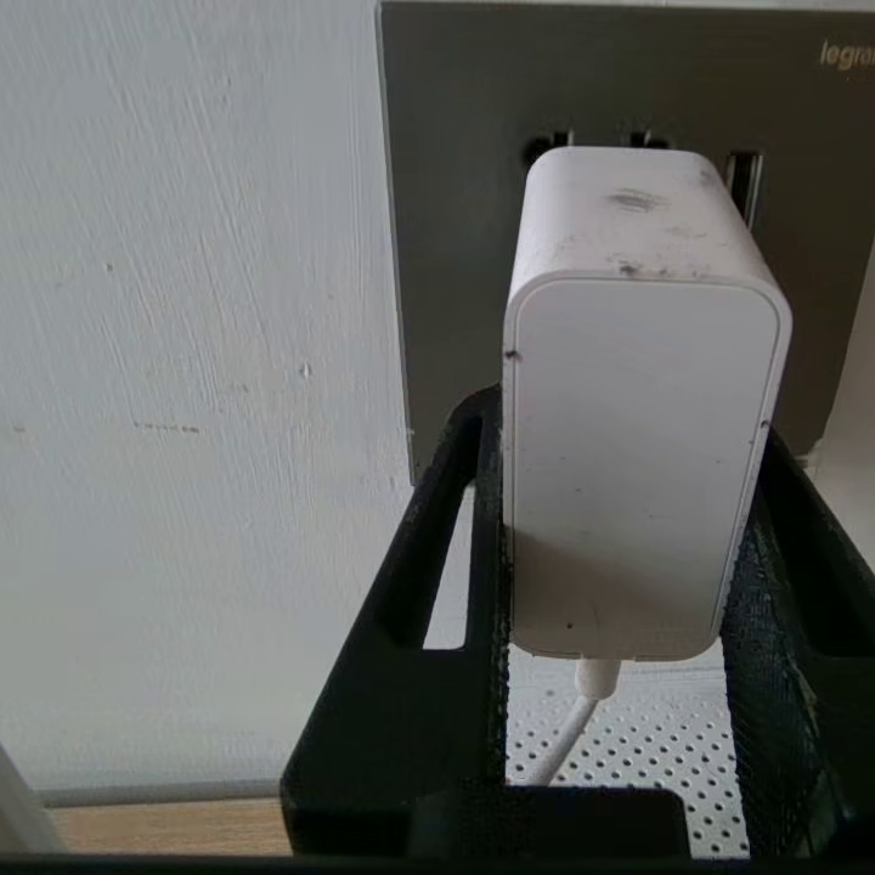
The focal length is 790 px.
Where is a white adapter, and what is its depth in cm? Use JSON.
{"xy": [647, 317], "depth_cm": 8.3}
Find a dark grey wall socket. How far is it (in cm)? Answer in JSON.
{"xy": [765, 89], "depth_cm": 13.0}
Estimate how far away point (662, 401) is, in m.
0.088
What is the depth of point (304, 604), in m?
0.196
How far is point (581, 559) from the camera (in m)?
0.102
